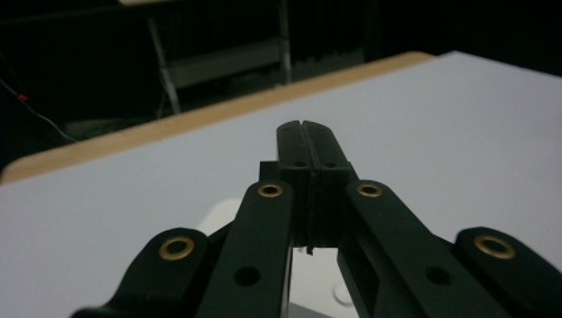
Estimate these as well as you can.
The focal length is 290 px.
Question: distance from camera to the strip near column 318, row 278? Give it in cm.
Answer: 18.2 cm

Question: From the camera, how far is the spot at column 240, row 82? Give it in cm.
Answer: 229.2 cm

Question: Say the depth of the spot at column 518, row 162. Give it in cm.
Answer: 30.6 cm

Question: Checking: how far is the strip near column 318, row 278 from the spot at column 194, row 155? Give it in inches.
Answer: 9.3 in

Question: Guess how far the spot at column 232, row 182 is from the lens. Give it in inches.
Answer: 12.3 in

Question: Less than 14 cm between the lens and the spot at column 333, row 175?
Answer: yes

